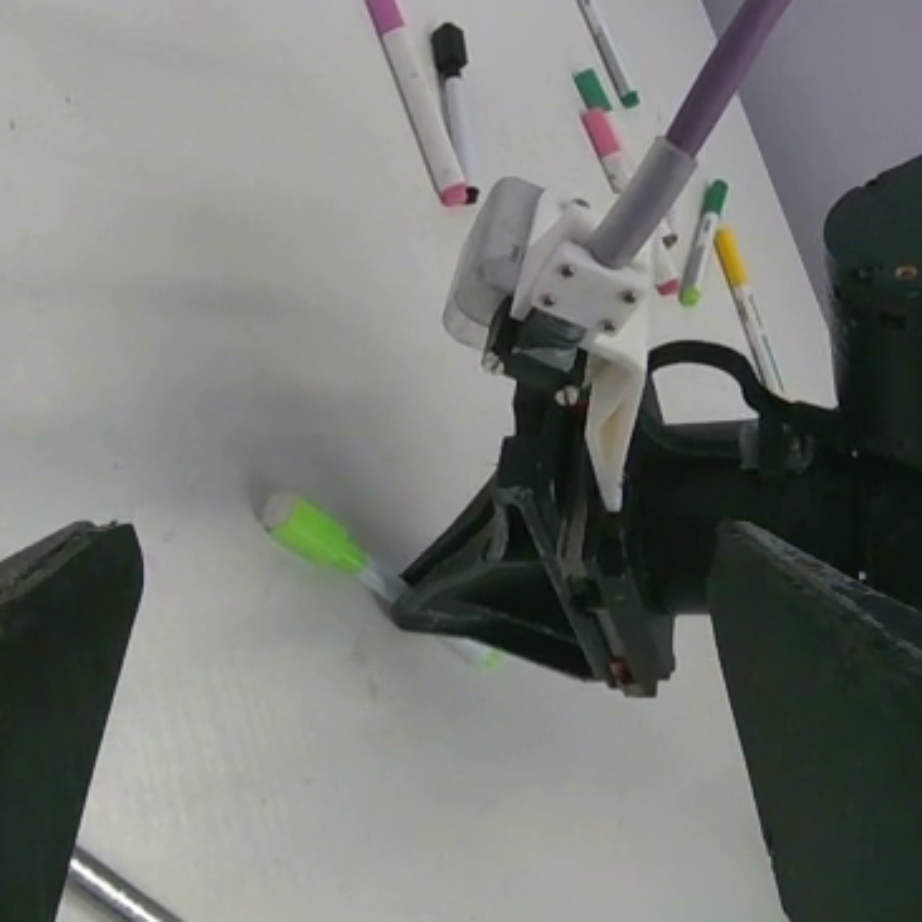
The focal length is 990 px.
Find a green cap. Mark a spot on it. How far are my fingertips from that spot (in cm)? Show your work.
Where the fingertips would meet: at (417, 545), depth ~ 14.9 cm
Green cap: at (295, 522), depth ~ 33.6 cm
Ahead = object depth - fingertip depth = 33.6 - 14.9 = 18.7 cm
Right of the fingertips ~ -4.1 cm
Down from the fingertips ~ 1.5 cm
Distance = sqrt(ahead**2 + right**2 + down**2) = sqrt(18.7**2 + (-4.1)**2 + 1.5**2) = 19.2 cm
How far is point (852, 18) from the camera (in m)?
0.789
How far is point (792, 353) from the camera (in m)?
0.701
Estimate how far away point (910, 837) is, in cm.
8.6
